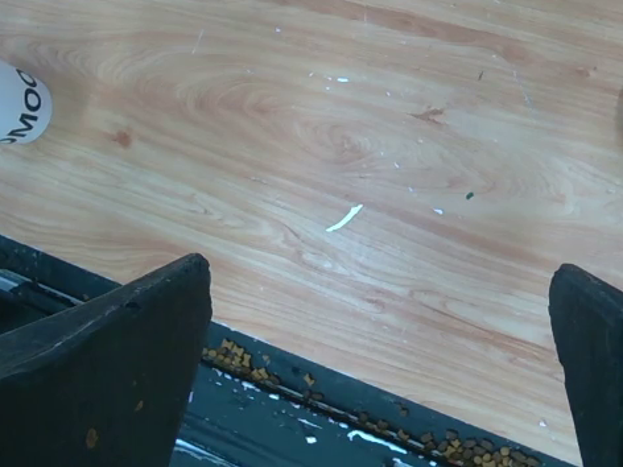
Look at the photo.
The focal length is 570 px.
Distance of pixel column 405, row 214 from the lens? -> ~41.4 centimeters.
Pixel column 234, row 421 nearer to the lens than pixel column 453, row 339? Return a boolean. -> False
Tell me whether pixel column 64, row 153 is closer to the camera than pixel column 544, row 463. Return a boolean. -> False
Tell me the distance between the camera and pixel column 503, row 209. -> ~38.8 centimeters.
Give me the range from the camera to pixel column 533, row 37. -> ~38.0 centimeters.
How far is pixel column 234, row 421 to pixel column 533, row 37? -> ~36.9 centimeters.
